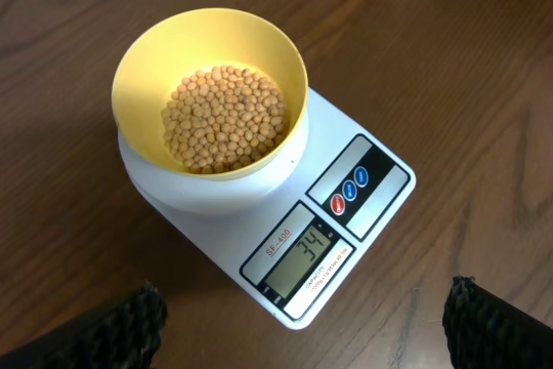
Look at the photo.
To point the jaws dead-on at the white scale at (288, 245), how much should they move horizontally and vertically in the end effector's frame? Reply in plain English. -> In the gripper's frame, pointing the fingers straight at the white scale at (288, 245) calls for a shift of 1.4 centimetres left and 7.2 centimetres down.
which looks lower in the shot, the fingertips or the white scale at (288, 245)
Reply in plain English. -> In the shot, the fingertips appear lower than the white scale at (288, 245).
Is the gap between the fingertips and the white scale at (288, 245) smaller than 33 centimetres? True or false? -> true
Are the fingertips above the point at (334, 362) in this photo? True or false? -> True.
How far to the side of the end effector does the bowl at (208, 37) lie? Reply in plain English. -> The left-right offset of the bowl with respect to the end effector is 7.1 centimetres left.
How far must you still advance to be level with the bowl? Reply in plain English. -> The forward offset of the bowl from the gripper's fingertips along the gripper's pointing direction is 18.6 centimetres.
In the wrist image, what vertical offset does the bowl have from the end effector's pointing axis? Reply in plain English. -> In the wrist camera image, the vertical offset of the bowl from the gripper's pointing line is 6.3 centimetres up.
